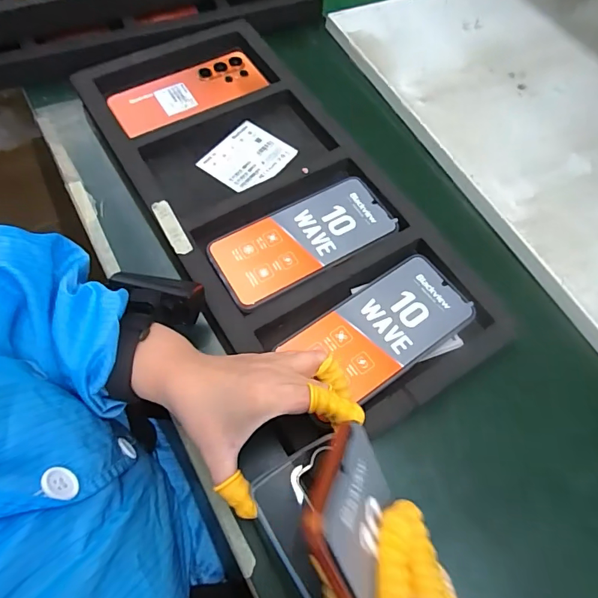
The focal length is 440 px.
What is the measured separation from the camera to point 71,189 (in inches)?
17.84

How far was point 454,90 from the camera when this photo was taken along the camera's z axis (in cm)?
52.4

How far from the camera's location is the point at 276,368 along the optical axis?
0.301 metres

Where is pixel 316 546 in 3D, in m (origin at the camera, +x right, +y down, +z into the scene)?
(0.008, 0.107, 0.191)

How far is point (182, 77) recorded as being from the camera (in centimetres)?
50.9

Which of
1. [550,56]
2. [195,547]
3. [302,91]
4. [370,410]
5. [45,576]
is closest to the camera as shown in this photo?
[45,576]

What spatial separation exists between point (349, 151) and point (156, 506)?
0.367 metres

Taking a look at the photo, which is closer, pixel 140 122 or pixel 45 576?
pixel 45 576

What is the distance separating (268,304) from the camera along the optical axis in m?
0.378

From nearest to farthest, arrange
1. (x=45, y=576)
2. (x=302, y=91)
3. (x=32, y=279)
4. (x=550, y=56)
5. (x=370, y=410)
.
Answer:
(x=45, y=576) < (x=32, y=279) < (x=370, y=410) < (x=302, y=91) < (x=550, y=56)

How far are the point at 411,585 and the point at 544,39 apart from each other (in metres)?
0.668

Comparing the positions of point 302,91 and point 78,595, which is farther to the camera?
point 302,91

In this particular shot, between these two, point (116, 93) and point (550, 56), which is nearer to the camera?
point (116, 93)

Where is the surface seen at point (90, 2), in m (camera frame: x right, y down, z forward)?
(-0.239, -0.340, 0.504)

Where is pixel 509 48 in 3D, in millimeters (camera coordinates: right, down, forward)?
(269, -321, 563)

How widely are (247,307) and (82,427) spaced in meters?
0.158

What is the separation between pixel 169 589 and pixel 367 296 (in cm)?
25.6

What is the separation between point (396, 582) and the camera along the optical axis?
8.31 inches

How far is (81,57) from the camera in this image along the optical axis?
0.507 metres

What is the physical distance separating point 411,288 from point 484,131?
0.234 meters

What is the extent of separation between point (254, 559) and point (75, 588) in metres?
0.137

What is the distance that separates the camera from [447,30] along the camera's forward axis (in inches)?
22.65

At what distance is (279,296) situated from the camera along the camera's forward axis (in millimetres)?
381
